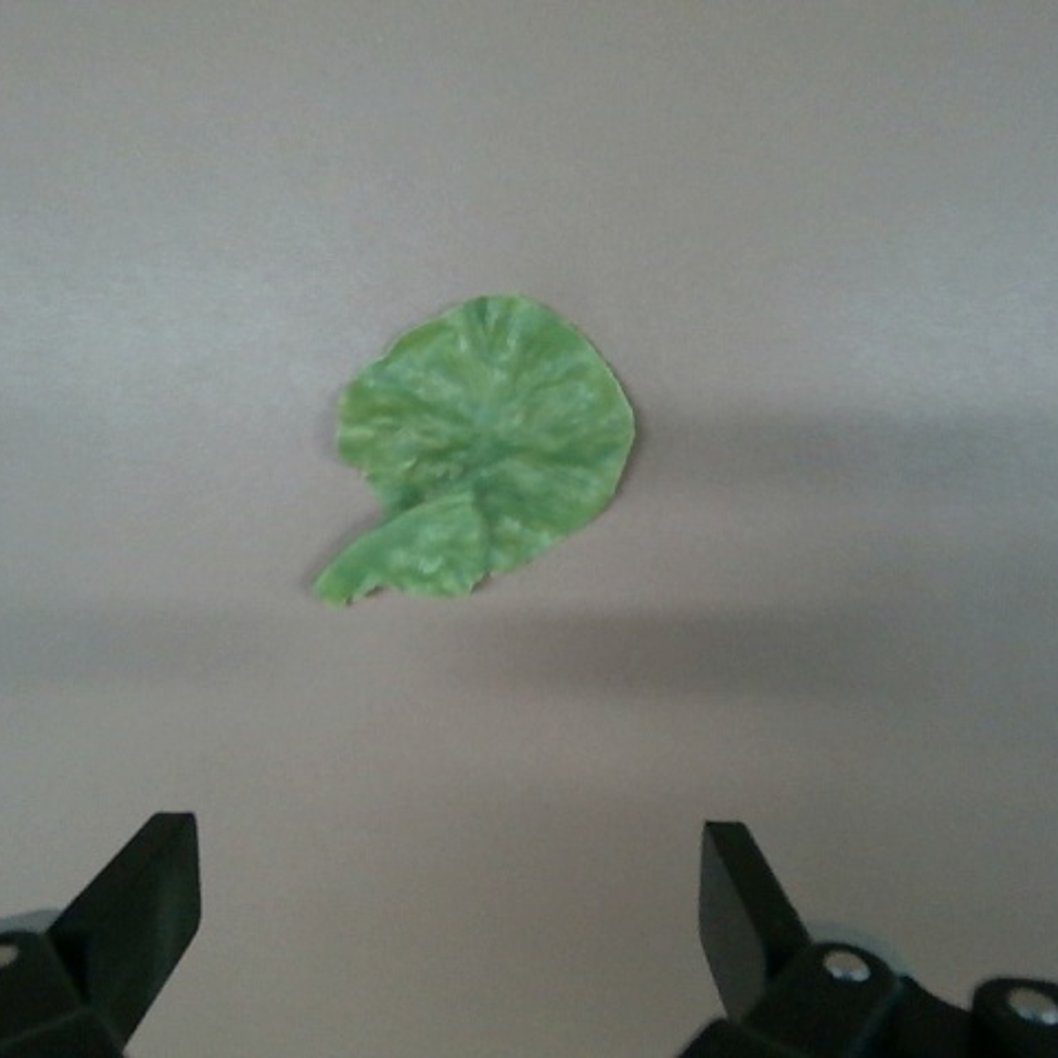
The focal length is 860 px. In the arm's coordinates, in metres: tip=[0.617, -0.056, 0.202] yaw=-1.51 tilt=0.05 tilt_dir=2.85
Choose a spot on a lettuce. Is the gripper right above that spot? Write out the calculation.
Lettuce: at (488, 452)
Spot straight below the gripper: (489, 620)
Gap right in the picture ≈ 0.000 m
Gap up in the picture ≈ 0.071 m
Picture right, in the arm's axes = (cos(yaw), sin(yaw)) = (cos(-1.51), sin(-1.51)) = (0.061, -0.998)
Picture up, in the arm's axes = (-sin(yaw), cos(yaw)) = (0.998, 0.061)
Move = gap right × picture right + gap up × picture up = 0.000 × (0.061, -0.998) + 0.071 × (0.998, 0.061) = (0.071, 0.004) m
New position = tip + move = (0.617, -0.056) + (0.071, 0.004) = (0.688, -0.052) m
Length of the move = √(0.071² + 0.004²) = 0.071 m
Lined up (within 0.02 m)? 0.071 ≥ 0.02, so no
